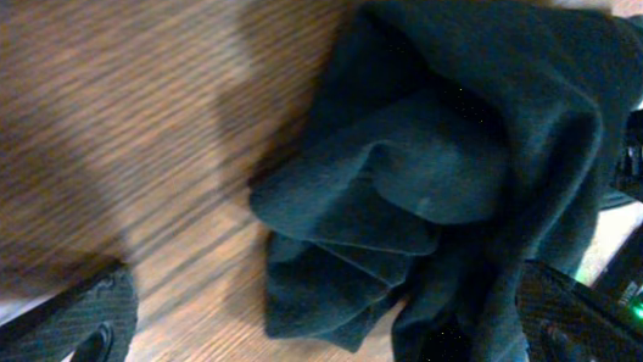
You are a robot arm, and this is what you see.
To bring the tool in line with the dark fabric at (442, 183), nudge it right.
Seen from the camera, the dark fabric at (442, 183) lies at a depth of eleven centimetres.
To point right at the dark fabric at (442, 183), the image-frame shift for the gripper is up.
